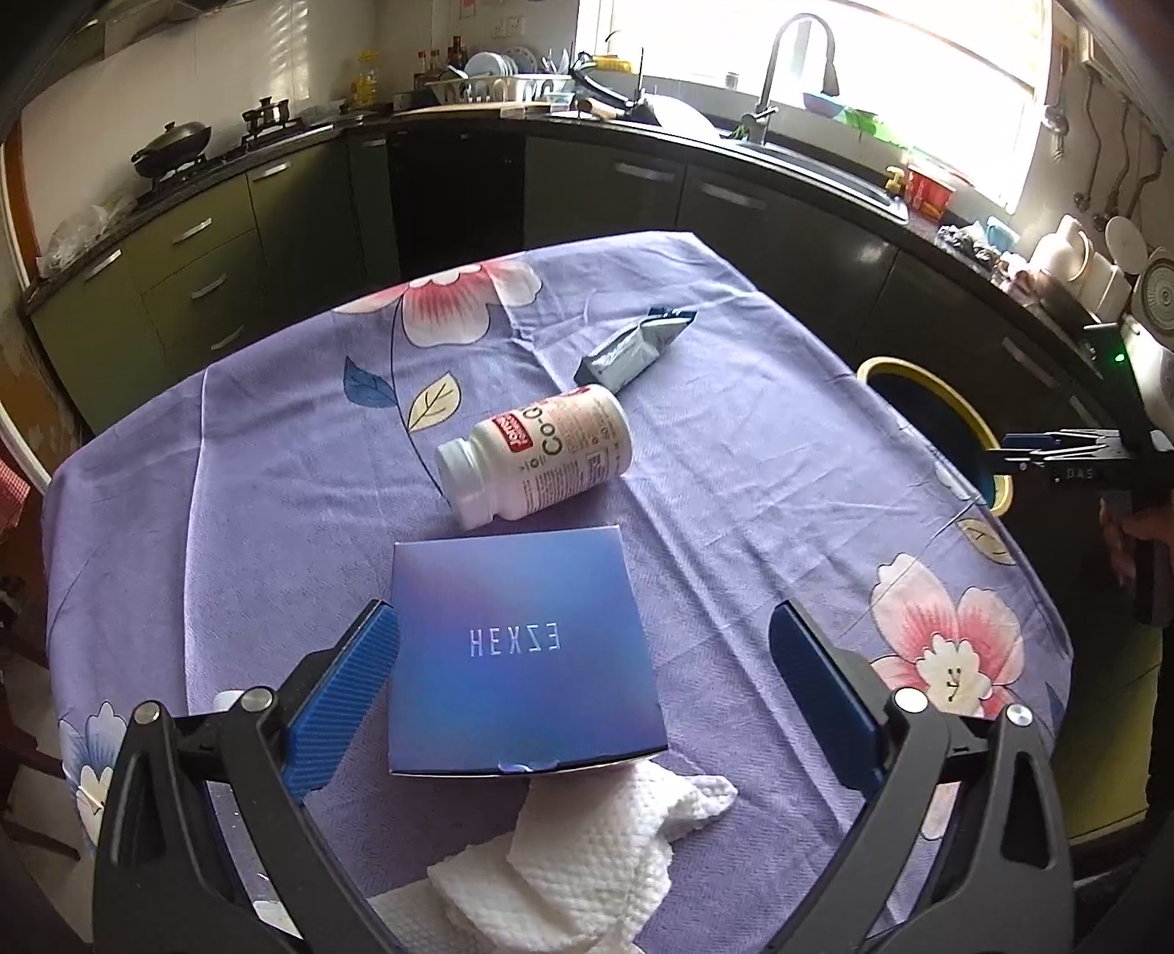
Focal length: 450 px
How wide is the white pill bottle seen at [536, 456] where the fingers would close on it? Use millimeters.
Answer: Roughly 45 mm.
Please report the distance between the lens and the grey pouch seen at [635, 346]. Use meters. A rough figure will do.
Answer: I'd estimate 0.28 m.
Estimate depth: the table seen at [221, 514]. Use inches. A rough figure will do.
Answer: The table seen at [221, 514] sits about 8 in away.
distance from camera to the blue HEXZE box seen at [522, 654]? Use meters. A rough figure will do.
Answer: Maybe 0.12 m.
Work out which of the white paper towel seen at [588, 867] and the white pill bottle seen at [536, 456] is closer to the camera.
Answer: The white paper towel is nearer the lens.
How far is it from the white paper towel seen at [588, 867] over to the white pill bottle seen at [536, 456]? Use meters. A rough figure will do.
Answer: Looks like 0.15 m.
